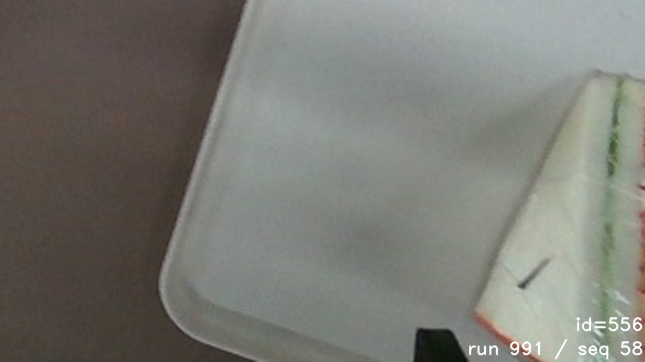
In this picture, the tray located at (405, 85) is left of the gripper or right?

Right.

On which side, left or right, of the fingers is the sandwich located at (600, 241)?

Right.

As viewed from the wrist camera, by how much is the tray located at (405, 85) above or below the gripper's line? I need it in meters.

0.022 metres up.

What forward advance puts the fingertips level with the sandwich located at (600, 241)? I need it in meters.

0.138 metres.

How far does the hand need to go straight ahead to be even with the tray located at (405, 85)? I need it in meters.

0.209 metres.

